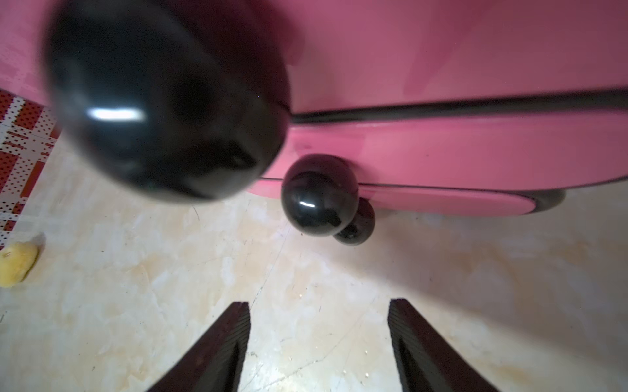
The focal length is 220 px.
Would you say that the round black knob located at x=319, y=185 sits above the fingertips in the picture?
yes
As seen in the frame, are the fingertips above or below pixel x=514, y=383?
above
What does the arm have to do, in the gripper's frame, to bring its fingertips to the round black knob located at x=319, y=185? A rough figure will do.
0.00 meters right / 0.05 meters up / 0.01 meters forward
